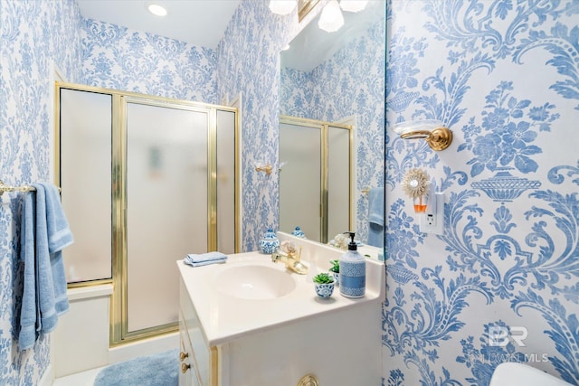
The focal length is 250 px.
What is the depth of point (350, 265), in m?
0.800
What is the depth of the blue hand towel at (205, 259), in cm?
126.1
